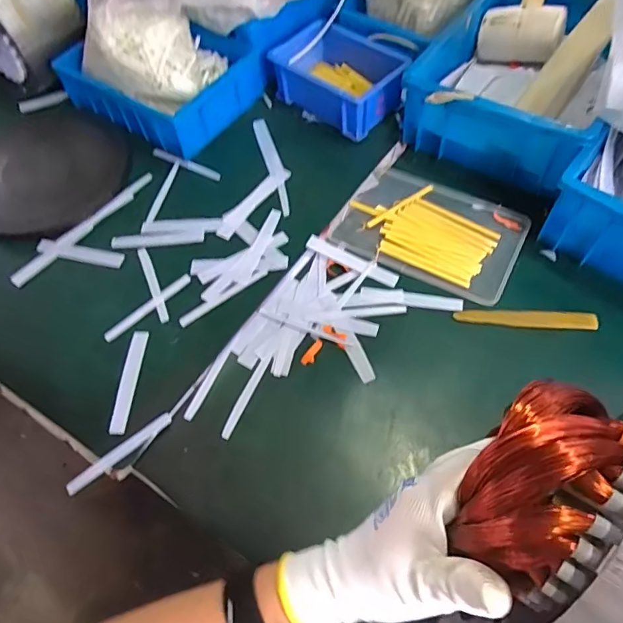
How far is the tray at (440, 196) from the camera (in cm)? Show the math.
Endpoints: (355, 198), (515, 264)
True span ~ 17.8 cm
Span in pixels = sqrt((515 - 355)**2 + (264 - 198)**2) = 173 px
Focal length ~ 480 px
Distance from the camera = focal length * true span / span in pixels = 480 * 17.8 / 173 = 49.4 cm
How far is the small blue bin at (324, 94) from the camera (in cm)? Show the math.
Endpoints: (269, 53), (398, 107)
True span ~ 16.5 cm
Span in pixels = sqrt((398 - 269)**2 + (107 - 53)**2) = 140 px
Distance from the camera = focal length * true span / span in pixels = 480 * 16.5 / 140 = 56.6 cm
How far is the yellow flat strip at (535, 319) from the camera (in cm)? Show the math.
Endpoints: (453, 318), (599, 321)
True span ~ 13.5 cm
Span in pixels = sqrt((599 - 453)**2 + (321 - 318)**2) = 146 px
Distance from the camera = focal length * true span / span in pixels = 480 * 13.5 / 146 = 44.4 cm
